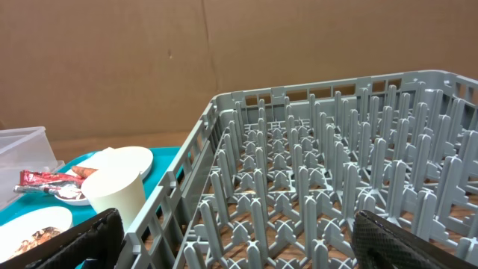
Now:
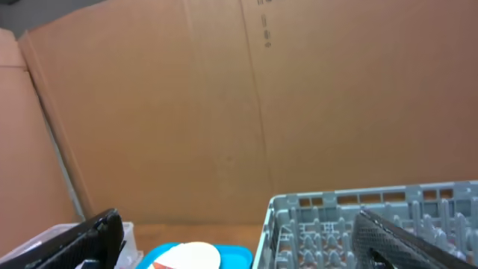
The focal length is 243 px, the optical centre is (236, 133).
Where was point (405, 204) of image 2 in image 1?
[355, 97]
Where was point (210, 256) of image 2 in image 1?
[143, 158]
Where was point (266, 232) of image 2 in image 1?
[203, 124]
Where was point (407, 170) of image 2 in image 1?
[360, 61]
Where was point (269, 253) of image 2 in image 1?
[206, 144]
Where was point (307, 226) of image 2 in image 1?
[253, 126]
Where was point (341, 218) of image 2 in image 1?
[290, 116]
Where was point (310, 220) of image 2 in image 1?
[256, 120]
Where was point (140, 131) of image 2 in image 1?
[48, 15]
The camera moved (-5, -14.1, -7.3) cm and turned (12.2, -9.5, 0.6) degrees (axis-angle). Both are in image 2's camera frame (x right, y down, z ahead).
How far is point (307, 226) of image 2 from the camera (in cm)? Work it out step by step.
Same point in image 1: (253, 126)
Lens distortion: small
Corrected for the turn = (253, 126) rotated by (-12.2, 9.5, -0.6) degrees = (295, 178)
Parallax in y = 178 - 226 = -48 px
Pixels from centre = 178 - 133 = 45 px
Depth = (focal length · move down - pixels from centre · move ahead) / parallax = (243 · (-14.1) - 45 · (-7.3)) / (-48) = (-3426.3 - (-328.5)) / (-48) = -3097.8 / (-48) = 64.5 cm
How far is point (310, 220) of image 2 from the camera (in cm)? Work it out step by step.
Same point in image 1: (256, 120)
Lens distortion: small
Corrected for the turn = (256, 120) rotated by (-12.2, 9.5, -0.6) degrees = (298, 172)
Parallax in y = 172 - 220 = -48 px
Pixels from centre = 172 - 133 = 39 px
Depth = (focal length · move down - pixels from centre · move ahead) / parallax = (243 · (-14.1) - 39 · (-7.3)) / (-48) = (-3426.3 - (-284.7)) / (-48) = -3141.6 / (-48) = 65.5 cm
